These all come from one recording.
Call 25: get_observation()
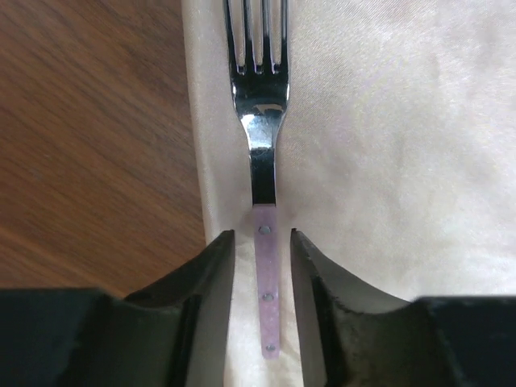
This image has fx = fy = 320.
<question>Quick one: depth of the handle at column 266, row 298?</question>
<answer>The handle at column 266, row 298 sits 0.182 m from the camera.</answer>
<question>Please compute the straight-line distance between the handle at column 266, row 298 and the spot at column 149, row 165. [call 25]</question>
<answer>The vector from the handle at column 266, row 298 to the spot at column 149, row 165 has a length of 0.098 m.</answer>
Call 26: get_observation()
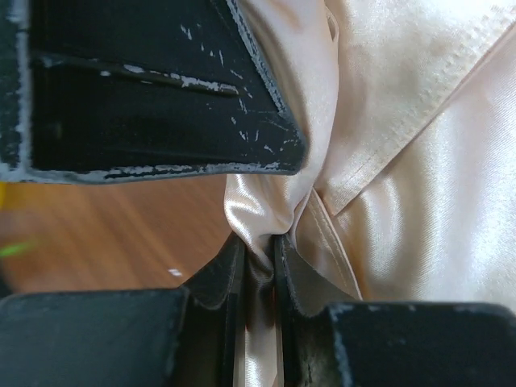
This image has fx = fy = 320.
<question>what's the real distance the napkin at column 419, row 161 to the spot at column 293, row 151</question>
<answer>In the real scene, the napkin at column 419, row 161 and the spot at column 293, row 151 are separated by 0.046 m, point to point.</answer>
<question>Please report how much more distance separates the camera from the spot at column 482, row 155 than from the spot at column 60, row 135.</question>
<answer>From the viewpoint, the spot at column 482, row 155 is farther than the spot at column 60, row 135 by approximately 0.040 m.</answer>
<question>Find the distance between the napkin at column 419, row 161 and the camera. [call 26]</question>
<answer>The camera depth at the napkin at column 419, row 161 is 0.111 m.</answer>
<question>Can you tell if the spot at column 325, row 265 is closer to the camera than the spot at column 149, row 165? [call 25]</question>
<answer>yes</answer>
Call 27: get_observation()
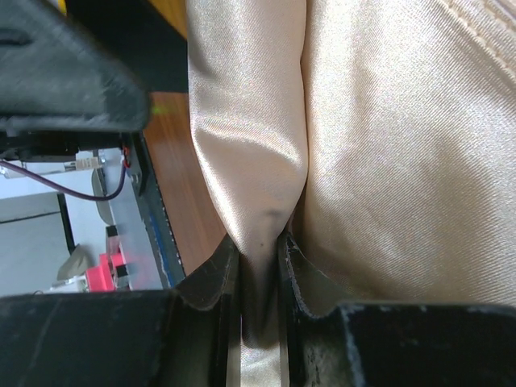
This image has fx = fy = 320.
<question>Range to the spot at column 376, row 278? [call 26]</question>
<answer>The range from the camera to the spot at column 376, row 278 is 0.127 m.</answer>
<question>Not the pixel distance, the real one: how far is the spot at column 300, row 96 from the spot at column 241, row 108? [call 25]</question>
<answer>The real-world distance between the spot at column 300, row 96 and the spot at column 241, row 108 is approximately 0.025 m.</answer>
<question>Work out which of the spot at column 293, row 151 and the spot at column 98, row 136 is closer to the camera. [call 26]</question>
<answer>Depth-wise, of the spot at column 293, row 151 and the spot at column 98, row 136, the nearer is the spot at column 98, row 136.</answer>
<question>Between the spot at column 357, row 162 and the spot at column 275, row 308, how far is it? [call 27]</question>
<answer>distance from the spot at column 275, row 308 to the spot at column 357, row 162 is roughly 0.063 m</answer>
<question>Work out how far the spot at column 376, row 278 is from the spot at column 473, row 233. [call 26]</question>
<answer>The straight-line distance between the spot at column 376, row 278 and the spot at column 473, row 233 is 0.039 m.</answer>
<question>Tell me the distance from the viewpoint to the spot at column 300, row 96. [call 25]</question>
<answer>The spot at column 300, row 96 sits 0.132 m from the camera.</answer>
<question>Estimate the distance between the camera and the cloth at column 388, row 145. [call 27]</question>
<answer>The cloth at column 388, row 145 appears at a camera distance of 0.095 m.</answer>
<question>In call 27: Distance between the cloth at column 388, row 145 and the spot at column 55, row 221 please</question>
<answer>From the cloth at column 388, row 145 to the spot at column 55, row 221 it is 2.827 m.</answer>
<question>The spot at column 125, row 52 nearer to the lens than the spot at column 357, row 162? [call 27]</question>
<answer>no</answer>
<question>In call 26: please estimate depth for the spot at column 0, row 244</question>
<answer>The distance between the lens and the spot at column 0, row 244 is 0.339 m.</answer>
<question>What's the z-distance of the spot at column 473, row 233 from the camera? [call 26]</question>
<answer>The range from the camera to the spot at column 473, row 233 is 0.107 m.</answer>
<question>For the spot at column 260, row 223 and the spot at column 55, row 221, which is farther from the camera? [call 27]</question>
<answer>Between the spot at column 260, row 223 and the spot at column 55, row 221, the object deeper in the scene is the spot at column 55, row 221.</answer>
